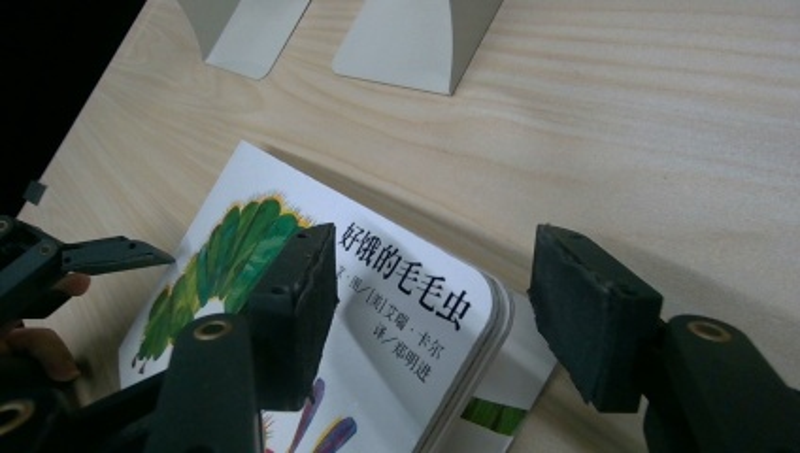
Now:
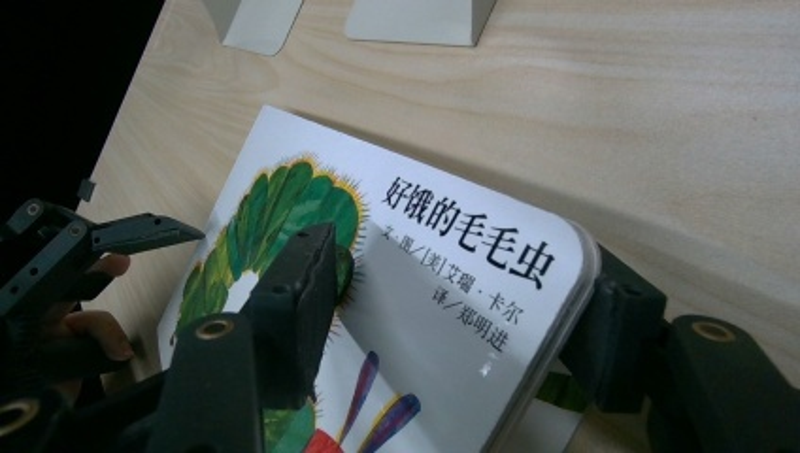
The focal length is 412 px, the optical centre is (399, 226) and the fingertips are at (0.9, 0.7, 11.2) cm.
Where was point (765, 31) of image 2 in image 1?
[673, 112]
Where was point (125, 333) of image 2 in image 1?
[70, 352]
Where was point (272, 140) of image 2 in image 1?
[250, 170]
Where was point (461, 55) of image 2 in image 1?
[439, 102]
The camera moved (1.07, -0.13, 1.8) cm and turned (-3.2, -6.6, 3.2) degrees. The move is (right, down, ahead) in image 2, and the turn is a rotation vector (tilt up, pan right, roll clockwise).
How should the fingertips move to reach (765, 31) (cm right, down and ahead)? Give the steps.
In image 1: (673, 112)
Lens distortion: small
With the camera's turn undone = (673, 112) rotated by (3.2, 6.6, -3.2) degrees = (745, 57)
Disparity in y = 57 - 31 = 26 px
Pixels from centre = 57 - 226 = -169 px
Depth = (focal length * move down - pixels from centre * move ahead) / disparity = (412 * (-0.13) - (-169) * 1.8) / 26 = (-53.56 - (-304.2)) / 26 = 250.64 / 26 = 9.6 cm
Right of the camera = (x - centre x) * depth / focal length = (765 - 399) * 9.6 / 412 = 8.5 cm
Down from the camera = (y - centre y) * depth / focal length = (31 - 226) * 9.6 / 412 = -4.5 cm
From the fingertips = (right, down, depth) - fingertips = (8.5, -4.5, 9.6) - (0.9, 0.7, 11.2) = (7.6, -5.2, -1.6) cm
Would the fingertips close on that exact spot? no
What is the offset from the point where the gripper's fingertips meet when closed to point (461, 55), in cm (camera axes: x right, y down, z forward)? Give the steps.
In image 1: (439, 102)
Lens distortion: small
With the camera's turn undone = (439, 102) rotated by (3.2, 6.6, -3.2) degrees = (481, 71)
Disparity in x = 481 - 461 = 20 px
Pixels from centre = 481 - 399 = 82 px
Depth = (focal length * move right - pixels from centre * move ahead) / disparity = (412 * 1.07 - 82 * 1.8) / 20 = (440.84 - 147.6) / 20 = 293.24 / 20 = 14.7 cm
Right of the camera = (x - centre x) * depth / focal length = (461 - 399) * 14.7 / 412 = 2.2 cm
Down from the camera = (y - centre y) * depth / focal length = (55 - 226) * 14.7 / 412 = -6.1 cm
From the fingertips = (right, down, depth) - fingertips = (2.2, -6.1, 14.7) - (0.9, 0.7, 11.2) = (1.3, -6.8, 3.5) cm
Would the fingertips close on that exact spot? no
